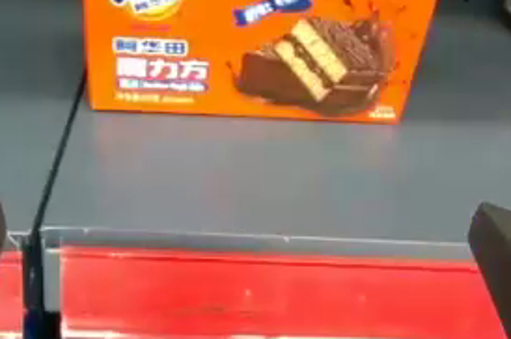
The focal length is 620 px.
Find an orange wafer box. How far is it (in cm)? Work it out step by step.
Position in the image: (256, 10)
Opposite edges: (84, 1), (429, 17)
Size in the image = sqrt((429 - 84)^2 + (17 - 1)^2) = 345 px
True size ≈ 16.4 cm
Depth = focal length * true size / size in the image = 620 * 16.4 / 345 = 29.5 cm
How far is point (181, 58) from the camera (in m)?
0.306
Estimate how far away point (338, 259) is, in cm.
25.9
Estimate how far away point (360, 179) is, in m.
0.295
